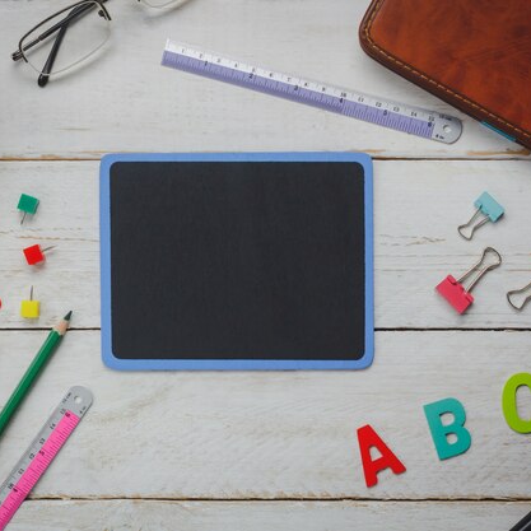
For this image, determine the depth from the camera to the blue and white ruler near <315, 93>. Approx. 61.5 cm
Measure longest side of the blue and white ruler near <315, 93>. Approx. 16.2 cm
